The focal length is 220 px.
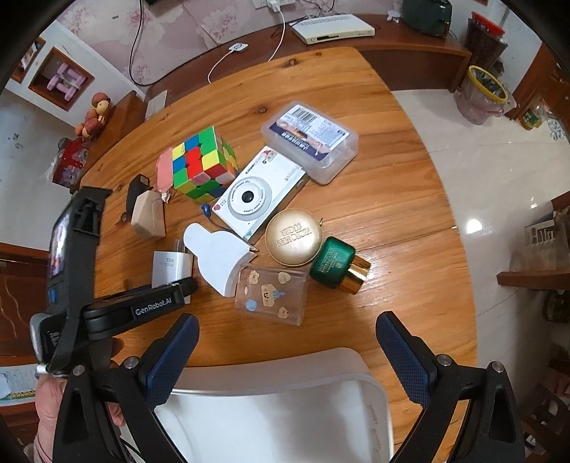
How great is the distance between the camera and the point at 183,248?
0.22m

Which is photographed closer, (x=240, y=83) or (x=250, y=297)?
(x=250, y=297)

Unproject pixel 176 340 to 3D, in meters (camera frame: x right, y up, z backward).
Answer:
(-0.050, -0.040, -0.085)

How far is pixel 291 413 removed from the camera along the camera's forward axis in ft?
0.60

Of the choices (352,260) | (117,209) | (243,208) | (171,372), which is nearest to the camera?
(171,372)

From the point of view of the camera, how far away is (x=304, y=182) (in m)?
0.21

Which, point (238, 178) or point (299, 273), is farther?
point (238, 178)

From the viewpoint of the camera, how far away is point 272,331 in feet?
0.66

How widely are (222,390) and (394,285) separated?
16.5 cm

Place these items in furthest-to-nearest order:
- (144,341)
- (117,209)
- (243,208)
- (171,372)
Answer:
(117,209) > (144,341) > (243,208) > (171,372)

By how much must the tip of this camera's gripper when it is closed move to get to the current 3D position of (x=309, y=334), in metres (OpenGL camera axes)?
(0.019, -0.040, -0.063)

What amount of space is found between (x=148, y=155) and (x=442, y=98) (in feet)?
4.58

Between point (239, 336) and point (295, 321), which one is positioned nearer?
point (295, 321)

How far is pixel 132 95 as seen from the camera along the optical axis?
0.65 meters

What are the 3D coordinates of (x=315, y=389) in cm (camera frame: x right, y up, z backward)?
(2.6, -13.4, -18.2)

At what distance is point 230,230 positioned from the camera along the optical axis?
0.707 feet

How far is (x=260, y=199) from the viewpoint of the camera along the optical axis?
19.2 cm

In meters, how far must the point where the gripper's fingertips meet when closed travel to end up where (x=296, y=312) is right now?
0.04

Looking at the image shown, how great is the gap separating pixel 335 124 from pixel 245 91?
165 millimetres

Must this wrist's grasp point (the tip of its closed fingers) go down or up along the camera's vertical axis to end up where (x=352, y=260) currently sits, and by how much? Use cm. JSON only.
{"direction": "up", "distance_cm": 3.0}

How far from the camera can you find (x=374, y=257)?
0.19m

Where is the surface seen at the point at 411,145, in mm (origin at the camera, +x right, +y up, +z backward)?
(134, 115, -192)

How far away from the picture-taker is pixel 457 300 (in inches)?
6.48

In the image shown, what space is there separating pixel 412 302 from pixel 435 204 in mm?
100

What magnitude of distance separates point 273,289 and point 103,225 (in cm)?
33.3

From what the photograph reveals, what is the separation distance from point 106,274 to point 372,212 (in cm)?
38.5

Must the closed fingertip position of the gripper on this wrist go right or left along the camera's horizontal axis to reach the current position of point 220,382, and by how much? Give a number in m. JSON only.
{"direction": "left", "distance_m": 0.052}
